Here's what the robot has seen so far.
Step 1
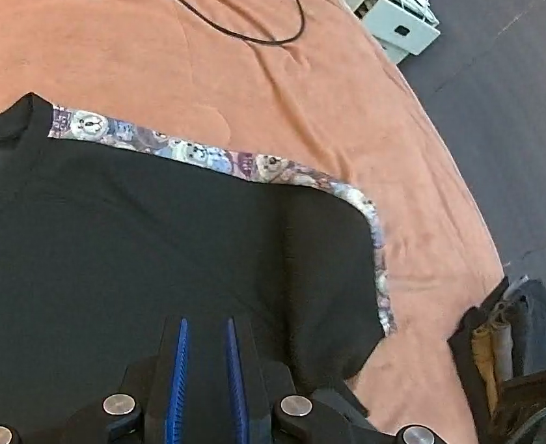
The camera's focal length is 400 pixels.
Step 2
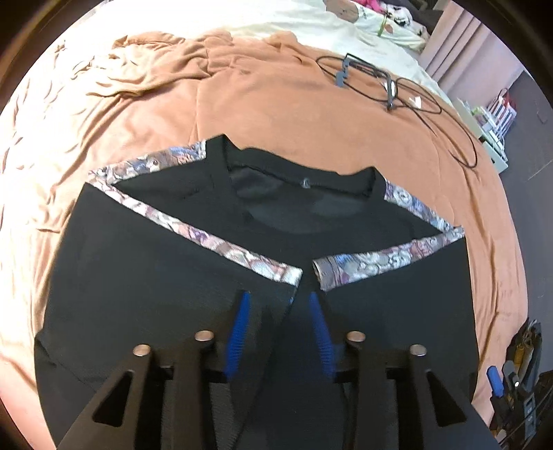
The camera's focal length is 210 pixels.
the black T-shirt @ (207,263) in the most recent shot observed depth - 17 centimeters
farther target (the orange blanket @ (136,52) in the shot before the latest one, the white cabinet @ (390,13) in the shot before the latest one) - the white cabinet
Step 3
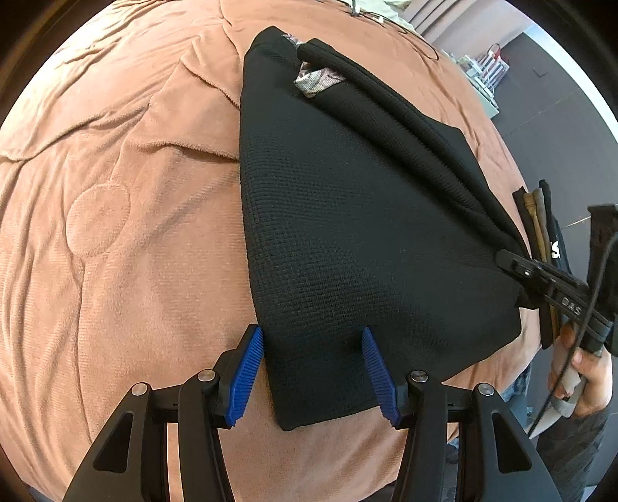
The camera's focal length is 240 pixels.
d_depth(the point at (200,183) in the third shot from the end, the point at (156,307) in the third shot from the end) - 7 centimeters
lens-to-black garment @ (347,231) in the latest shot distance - 13 centimeters
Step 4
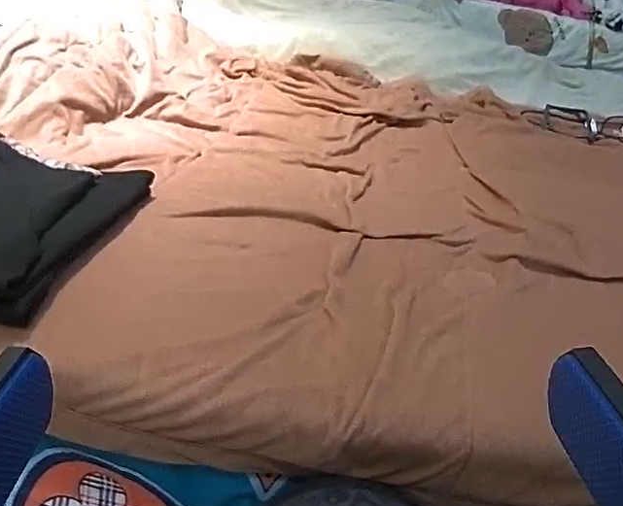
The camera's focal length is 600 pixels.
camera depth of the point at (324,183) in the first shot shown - 36 centimeters
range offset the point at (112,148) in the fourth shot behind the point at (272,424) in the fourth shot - 44 centimeters
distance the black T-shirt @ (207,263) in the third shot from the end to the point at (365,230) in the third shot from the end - 15 centimeters
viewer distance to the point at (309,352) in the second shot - 16 centimeters
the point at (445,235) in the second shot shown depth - 23 centimeters
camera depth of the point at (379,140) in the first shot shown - 51 centimeters
